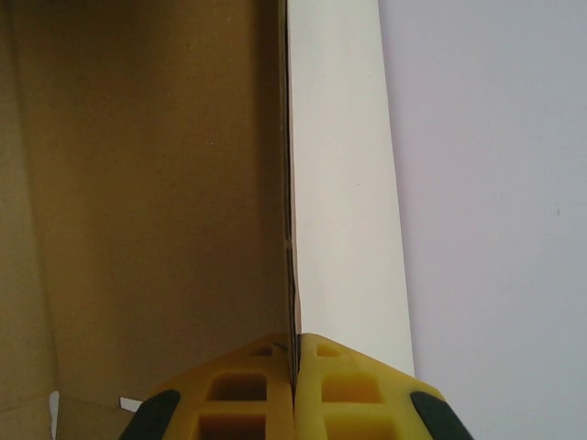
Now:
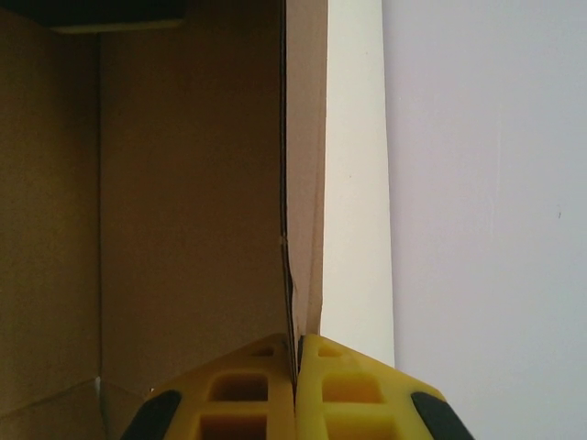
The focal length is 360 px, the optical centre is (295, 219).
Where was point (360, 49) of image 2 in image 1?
[362, 67]
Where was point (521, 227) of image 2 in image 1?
[524, 222]
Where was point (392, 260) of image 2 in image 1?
[404, 262]
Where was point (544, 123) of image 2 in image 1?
[536, 123]
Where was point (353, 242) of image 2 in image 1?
[363, 240]
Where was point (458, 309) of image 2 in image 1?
[470, 305]
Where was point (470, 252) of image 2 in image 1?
[477, 249]
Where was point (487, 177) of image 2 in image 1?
[488, 176]
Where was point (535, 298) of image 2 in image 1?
[543, 290]
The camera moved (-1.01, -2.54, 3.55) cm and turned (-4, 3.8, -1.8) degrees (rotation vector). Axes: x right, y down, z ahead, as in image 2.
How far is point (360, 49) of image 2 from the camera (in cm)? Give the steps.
Match in image 1: (362, 67)
Lens distortion: small
Without the rotation = (362, 67) rotated by (4, -3.8, 1.8) degrees = (345, 40)
Shift in x = 345 - 360 = -15 px
Pixels from centre = 345 - 295 = 50 px
Depth = (focal length × move right - pixels from centre × move ahead) / shift = (360 × (-1.01) - 50 × 3.55) / (-15) = (-363.6 - 177.5) / (-15) = -541.1 / (-15) = 36.1 cm
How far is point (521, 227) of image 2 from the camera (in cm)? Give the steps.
Match in image 1: (524, 222)
Lens distortion: small
Without the rotation = (524, 222) rotated by (4, -3.8, 1.8) degrees = (492, 204)
Shift in x = 492 - 521 = -29 px
Pixels from centre = 492 - 295 = 197 px
Depth = (focal length × move right - pixels from centre × move ahead) / shift = (360 × (-1.01) - 197 × 3.55) / (-29) = (-363.6 - 699.35) / (-29) = -1062.95 / (-29) = 36.7 cm
